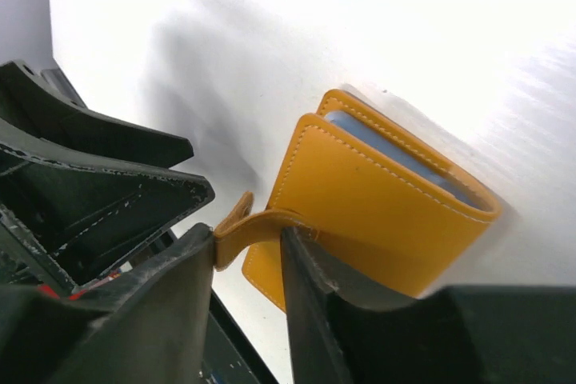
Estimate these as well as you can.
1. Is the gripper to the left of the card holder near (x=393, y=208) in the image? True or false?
true
